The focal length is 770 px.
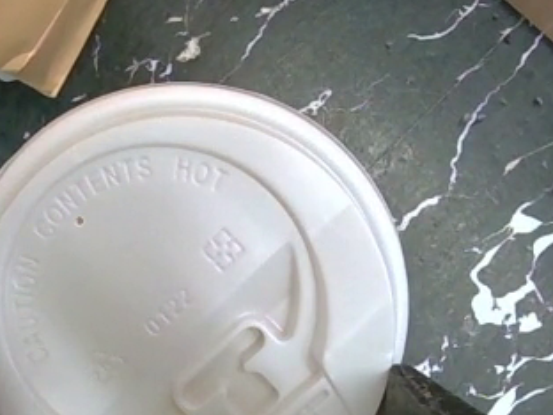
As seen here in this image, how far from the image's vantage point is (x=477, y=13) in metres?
0.261

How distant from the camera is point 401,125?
0.860 ft

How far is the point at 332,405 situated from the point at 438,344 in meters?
0.134

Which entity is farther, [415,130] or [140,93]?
[415,130]

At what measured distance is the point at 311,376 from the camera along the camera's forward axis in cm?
14.1

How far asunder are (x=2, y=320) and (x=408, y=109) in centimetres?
16.2

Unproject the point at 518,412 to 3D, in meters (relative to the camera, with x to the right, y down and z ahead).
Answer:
(0.083, 0.071, 0.267)

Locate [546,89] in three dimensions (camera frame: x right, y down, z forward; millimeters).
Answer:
(87, -38, 262)

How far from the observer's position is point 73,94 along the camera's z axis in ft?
0.853

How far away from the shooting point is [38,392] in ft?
0.466

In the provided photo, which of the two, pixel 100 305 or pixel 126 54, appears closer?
pixel 100 305

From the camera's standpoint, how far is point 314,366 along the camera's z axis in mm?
141

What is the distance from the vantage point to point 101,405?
142 mm

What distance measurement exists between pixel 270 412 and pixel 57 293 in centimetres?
4.6

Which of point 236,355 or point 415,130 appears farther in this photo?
point 415,130

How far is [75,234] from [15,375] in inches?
1.18

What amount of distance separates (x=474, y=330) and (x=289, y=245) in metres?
0.144

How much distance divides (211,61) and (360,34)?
0.162ft

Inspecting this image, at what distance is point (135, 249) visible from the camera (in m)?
0.140

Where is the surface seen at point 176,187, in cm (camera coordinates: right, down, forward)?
(-1.8, -0.3, 13.9)

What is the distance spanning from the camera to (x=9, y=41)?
190 millimetres
